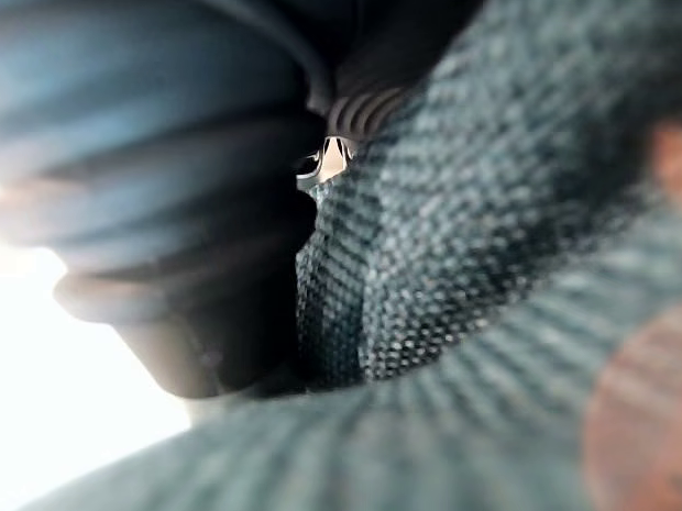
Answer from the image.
Compared with pixel x=279, y=128, is pixel x=287, y=480 closer to the camera? yep
Determine whether pixel x=262, y=152 or pixel x=606, y=274 is closer to the camera. pixel x=606, y=274
Camera-to-pixel x=584, y=470 range? (in m) 0.026m
camera to pixel x=380, y=255 distance pls
(in m) 0.063m
How far off is pixel x=287, y=480 from pixel x=381, y=459? (in m) 0.012m
Tell me how far into the scene pixel x=381, y=459 sits, measured from the camera. (in m) 0.039m
In three-dimensional space, how far apart are pixel x=584, y=470 and pixel x=380, y=255? (in m) 0.043m
